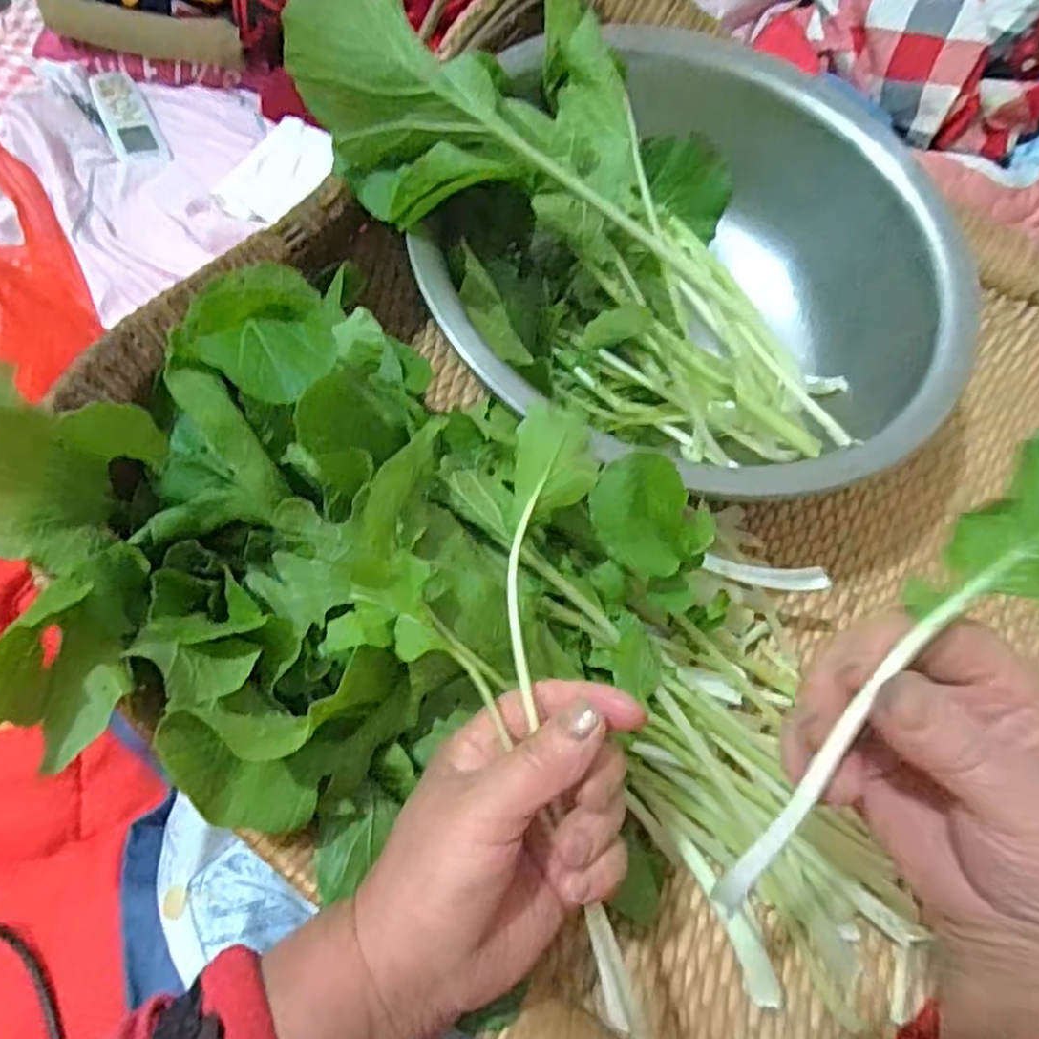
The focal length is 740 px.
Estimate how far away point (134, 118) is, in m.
0.800
